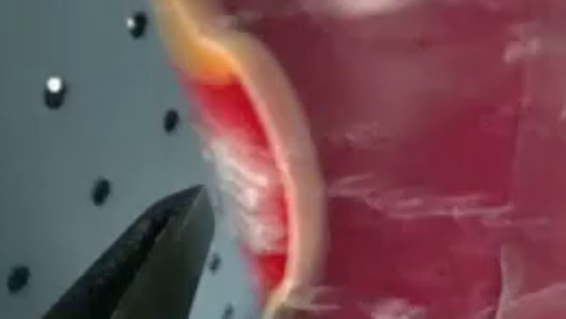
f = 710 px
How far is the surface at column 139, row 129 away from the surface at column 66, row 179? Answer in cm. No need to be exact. About 2 cm.
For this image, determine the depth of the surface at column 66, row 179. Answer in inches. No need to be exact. 6 in.
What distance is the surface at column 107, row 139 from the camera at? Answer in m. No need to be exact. Depth: 0.16 m.
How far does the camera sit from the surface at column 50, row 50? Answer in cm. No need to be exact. Roughly 14 cm.
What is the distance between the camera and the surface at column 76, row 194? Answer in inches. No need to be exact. Roughly 6 in.
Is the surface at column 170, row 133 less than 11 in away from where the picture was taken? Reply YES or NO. YES.
